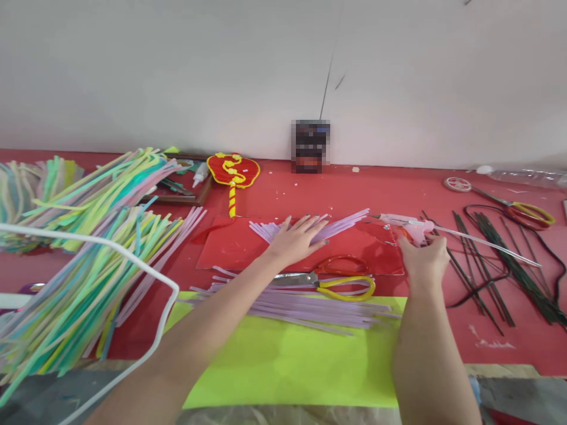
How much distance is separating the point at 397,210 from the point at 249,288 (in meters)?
0.410

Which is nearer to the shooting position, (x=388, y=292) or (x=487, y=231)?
(x=388, y=292)

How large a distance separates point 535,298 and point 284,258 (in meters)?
0.492

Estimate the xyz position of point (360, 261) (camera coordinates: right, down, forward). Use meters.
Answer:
(0.151, 0.126, 0.350)

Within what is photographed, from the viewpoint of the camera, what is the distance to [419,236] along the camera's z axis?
1.111 ft

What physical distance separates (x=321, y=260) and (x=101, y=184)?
504 mm

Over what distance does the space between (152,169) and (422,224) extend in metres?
0.609

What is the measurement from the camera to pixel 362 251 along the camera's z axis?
36.7cm

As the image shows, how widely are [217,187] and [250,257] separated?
26.4cm

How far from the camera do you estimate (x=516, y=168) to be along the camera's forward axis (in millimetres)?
497

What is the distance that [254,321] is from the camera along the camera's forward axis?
11.87 inches

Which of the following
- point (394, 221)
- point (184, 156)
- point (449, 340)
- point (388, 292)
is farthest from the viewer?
point (184, 156)

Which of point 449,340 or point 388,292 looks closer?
point 449,340

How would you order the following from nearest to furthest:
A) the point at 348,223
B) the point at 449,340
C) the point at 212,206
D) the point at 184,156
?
1. the point at 449,340
2. the point at 348,223
3. the point at 212,206
4. the point at 184,156

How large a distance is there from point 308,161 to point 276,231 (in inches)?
11.55

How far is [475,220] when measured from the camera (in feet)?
1.411

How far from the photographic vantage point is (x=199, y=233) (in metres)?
0.412

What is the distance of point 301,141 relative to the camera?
1.503ft

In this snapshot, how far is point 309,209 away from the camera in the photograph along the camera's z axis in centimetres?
44.5

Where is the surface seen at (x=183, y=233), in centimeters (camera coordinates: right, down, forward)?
(-20.9, 5.9, 40.9)

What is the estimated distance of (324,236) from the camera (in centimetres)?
38.1

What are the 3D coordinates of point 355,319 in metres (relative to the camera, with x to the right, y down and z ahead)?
(0.119, 0.234, 0.291)
